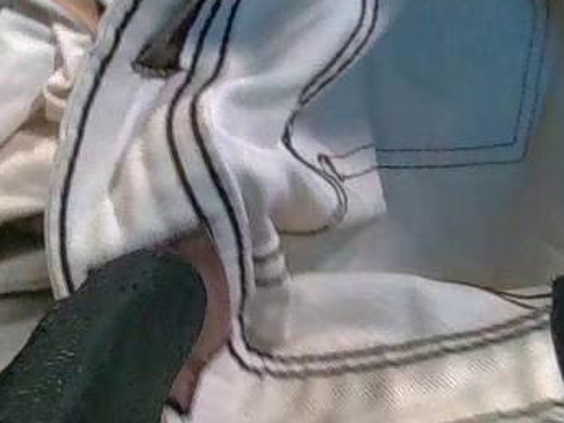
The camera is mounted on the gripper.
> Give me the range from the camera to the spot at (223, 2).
15.0cm.
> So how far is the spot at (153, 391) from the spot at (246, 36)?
9.4cm.
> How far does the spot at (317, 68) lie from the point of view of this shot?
16.4cm.
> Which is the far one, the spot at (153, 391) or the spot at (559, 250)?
The spot at (559, 250).
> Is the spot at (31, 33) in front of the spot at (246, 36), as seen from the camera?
Nope.
